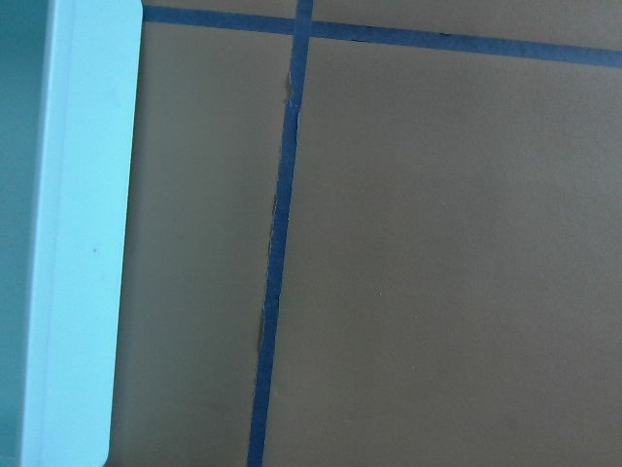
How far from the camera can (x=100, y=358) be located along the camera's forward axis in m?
0.254

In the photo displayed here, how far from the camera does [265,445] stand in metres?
0.299

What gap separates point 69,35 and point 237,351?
0.202 meters

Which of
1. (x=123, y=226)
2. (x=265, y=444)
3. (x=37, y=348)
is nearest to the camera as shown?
(x=37, y=348)

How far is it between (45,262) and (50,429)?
0.076 m

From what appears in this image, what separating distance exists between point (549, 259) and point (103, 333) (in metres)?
0.278

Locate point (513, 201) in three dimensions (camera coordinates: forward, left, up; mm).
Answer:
(289, -131, 19)

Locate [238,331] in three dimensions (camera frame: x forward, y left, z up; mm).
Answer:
(297, 48, -66)

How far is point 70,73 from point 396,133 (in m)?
0.186

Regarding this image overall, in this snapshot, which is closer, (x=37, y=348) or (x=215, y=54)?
(x=37, y=348)

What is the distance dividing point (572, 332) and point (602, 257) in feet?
0.171

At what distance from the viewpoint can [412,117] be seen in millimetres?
289

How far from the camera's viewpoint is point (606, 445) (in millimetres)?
294

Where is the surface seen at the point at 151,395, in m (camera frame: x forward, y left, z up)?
(0.299, 0.107, -0.109)

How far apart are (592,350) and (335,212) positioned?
190 millimetres

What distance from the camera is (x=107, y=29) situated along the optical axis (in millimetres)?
224

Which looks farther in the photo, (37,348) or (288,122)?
(288,122)

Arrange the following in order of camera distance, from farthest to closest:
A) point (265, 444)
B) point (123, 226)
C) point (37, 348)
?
1. point (265, 444)
2. point (123, 226)
3. point (37, 348)

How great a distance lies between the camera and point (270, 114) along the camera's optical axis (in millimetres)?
291

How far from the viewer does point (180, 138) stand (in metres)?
0.293

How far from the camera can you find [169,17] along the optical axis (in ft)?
0.951

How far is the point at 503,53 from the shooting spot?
0.937ft
